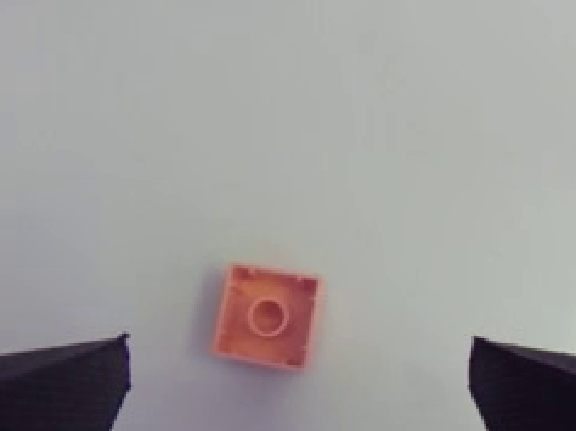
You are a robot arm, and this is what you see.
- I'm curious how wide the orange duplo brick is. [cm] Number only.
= 3
